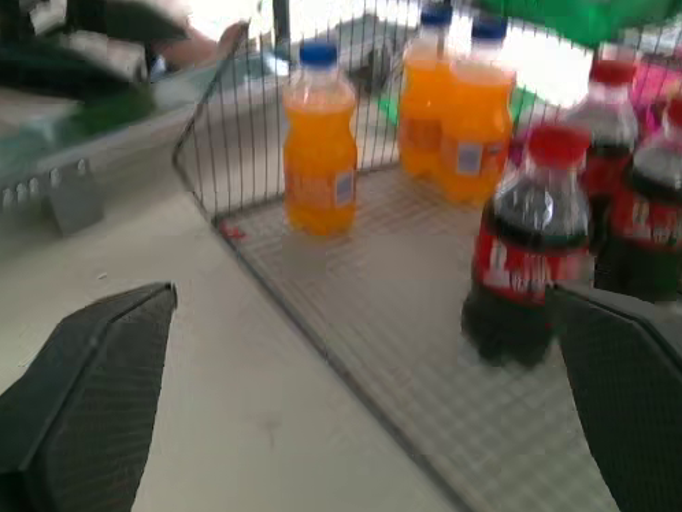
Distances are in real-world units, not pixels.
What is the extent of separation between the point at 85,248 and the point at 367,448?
304mm

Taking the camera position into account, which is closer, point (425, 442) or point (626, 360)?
point (626, 360)

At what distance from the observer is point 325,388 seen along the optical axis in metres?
0.337

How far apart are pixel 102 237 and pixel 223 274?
13.0cm

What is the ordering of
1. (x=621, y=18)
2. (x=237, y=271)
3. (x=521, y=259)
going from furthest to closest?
(x=237, y=271), (x=521, y=259), (x=621, y=18)

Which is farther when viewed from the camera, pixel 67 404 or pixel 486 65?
pixel 486 65

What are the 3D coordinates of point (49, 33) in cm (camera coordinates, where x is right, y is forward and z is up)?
(-15.1, 27.3, 11.6)

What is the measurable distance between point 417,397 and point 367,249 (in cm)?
15.4

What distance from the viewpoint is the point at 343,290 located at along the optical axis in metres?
0.412

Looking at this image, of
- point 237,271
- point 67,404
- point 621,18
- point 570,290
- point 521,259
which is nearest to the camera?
point 67,404

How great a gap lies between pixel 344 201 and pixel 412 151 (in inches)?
4.67

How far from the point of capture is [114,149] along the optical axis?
0.478 meters

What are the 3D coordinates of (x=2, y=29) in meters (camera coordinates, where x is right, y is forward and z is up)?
(-0.169, 0.260, 0.113)

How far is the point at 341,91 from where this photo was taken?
40.6 cm

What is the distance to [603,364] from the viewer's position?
8.3cm

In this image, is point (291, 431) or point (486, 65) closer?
point (291, 431)

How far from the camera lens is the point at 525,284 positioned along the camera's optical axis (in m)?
0.307

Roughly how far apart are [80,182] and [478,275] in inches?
13.49

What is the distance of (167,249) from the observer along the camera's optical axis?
45.5 cm

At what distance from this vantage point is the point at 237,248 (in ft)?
1.493

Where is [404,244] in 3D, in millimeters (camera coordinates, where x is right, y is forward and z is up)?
(54, 459, 10)

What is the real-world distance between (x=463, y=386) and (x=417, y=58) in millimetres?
288

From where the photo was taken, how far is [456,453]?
0.991 feet
